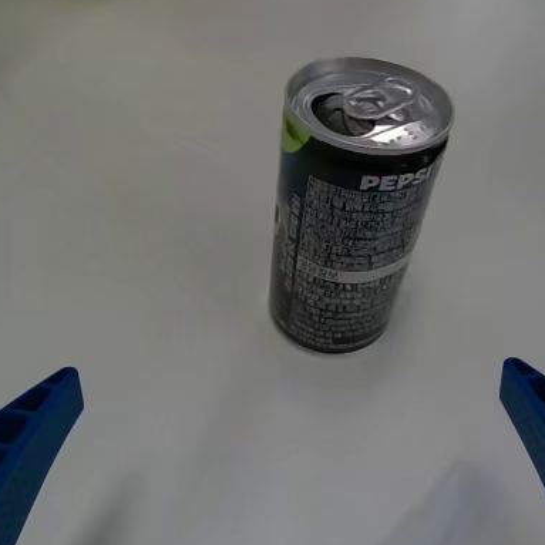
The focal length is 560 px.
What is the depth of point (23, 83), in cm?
34.9
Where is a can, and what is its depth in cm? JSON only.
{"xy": [360, 207], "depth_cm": 16.6}
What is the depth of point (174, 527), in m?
0.17
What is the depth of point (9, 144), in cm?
30.5
